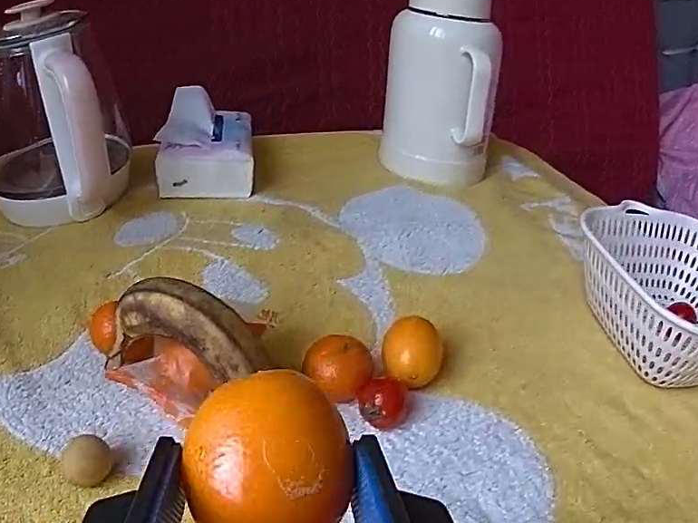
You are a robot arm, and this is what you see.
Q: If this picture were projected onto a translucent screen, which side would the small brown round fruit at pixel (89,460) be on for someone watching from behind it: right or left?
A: right
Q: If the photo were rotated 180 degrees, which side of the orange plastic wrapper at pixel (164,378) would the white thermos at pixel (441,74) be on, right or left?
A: left
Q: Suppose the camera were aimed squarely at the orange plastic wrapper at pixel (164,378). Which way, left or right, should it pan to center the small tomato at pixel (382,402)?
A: right
